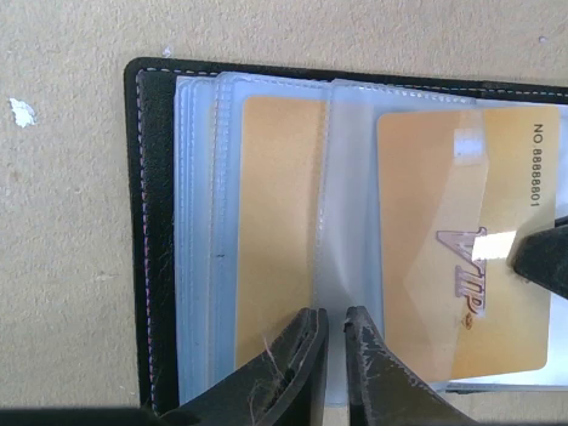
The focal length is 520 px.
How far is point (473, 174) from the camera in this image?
150 millimetres

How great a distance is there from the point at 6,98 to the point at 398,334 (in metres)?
0.122

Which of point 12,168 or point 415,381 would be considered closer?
point 415,381

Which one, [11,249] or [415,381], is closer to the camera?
[415,381]

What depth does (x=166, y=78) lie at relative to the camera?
5.61 inches

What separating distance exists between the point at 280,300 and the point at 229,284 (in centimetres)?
1.5

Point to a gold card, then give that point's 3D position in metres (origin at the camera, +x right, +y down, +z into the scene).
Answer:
[459, 238], at (0.053, 0.008, 0.151)

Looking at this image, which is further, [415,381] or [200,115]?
[200,115]

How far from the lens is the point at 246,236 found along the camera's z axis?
14.4 cm

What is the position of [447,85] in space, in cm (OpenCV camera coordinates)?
(5.1, -4.0, 15.7)

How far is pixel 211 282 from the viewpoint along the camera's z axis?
0.479 feet

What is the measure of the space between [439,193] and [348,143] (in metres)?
0.031

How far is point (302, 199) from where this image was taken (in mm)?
145

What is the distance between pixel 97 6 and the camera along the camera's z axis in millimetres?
140

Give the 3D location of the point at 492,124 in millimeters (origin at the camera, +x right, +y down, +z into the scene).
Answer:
(63, -27, 150)

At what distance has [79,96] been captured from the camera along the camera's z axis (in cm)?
14.3

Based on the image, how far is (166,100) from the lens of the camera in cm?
14.3
